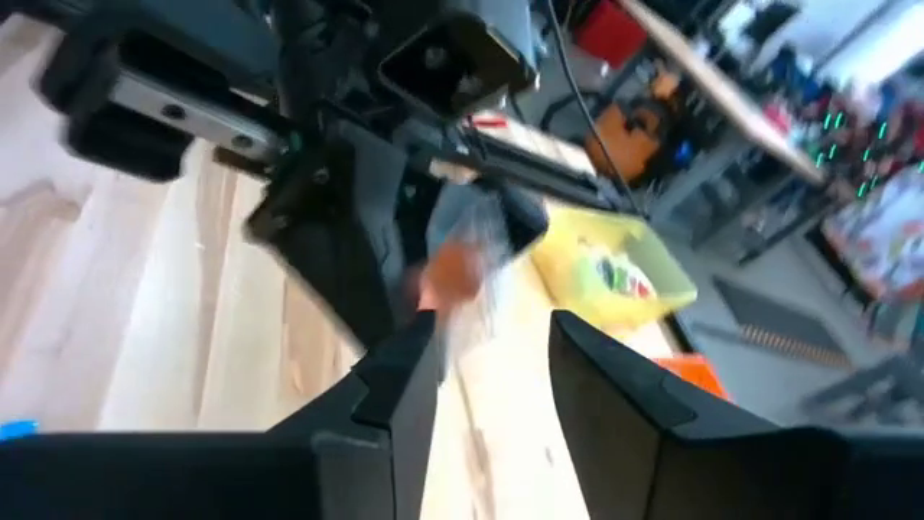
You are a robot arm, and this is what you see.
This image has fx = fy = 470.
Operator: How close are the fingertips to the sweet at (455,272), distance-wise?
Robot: about 1.6in
